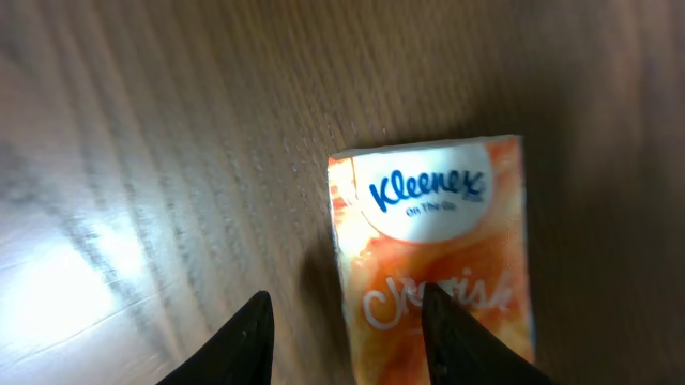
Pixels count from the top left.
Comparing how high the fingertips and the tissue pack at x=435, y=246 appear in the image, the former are lower.
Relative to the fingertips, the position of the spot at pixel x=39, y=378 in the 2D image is lower.
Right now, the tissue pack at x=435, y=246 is 3.3 centimetres from the gripper tips.
